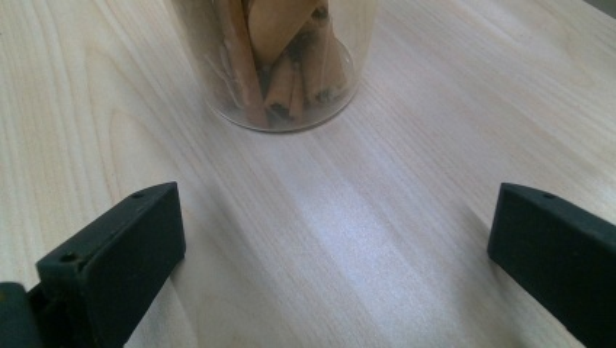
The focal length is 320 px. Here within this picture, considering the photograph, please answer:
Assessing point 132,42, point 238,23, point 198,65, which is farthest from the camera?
point 132,42

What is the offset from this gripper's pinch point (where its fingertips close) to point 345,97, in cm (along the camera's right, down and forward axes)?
(0.5, -3.5, 0.6)

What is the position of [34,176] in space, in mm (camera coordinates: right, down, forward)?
(-95, 1, 109)

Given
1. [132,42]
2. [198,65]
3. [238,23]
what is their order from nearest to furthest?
[238,23]
[198,65]
[132,42]

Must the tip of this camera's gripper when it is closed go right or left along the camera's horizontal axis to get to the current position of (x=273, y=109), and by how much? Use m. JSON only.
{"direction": "left", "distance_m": 0.020}

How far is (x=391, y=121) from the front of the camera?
0.118 metres

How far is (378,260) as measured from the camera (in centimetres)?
9.5

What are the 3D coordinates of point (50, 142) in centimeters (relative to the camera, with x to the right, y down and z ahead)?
(-9.4, -1.1, 11.5)

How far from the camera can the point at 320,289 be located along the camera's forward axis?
0.300ft

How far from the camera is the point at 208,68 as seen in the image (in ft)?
0.332

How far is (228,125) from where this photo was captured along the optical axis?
11.8cm

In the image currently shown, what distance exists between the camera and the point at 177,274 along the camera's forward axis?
0.093 meters

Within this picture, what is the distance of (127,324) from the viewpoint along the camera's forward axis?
2.42 inches

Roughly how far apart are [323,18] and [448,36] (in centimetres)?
8.0

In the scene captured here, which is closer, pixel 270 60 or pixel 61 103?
pixel 270 60

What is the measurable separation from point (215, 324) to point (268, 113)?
6.7 centimetres

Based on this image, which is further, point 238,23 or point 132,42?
point 132,42

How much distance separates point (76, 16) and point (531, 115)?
201 mm

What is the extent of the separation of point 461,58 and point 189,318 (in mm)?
140

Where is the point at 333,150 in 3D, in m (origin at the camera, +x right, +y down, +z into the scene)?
(0.009, -0.008, 0.113)

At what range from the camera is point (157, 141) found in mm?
115

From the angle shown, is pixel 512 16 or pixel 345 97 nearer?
pixel 345 97

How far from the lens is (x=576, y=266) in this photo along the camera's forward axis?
62mm

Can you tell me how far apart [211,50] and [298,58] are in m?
0.026

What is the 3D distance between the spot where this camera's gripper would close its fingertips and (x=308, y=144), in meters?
0.019

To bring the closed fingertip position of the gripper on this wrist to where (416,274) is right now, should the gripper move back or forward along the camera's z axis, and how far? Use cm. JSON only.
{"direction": "back", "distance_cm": 1.9}

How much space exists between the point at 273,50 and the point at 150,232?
59 millimetres
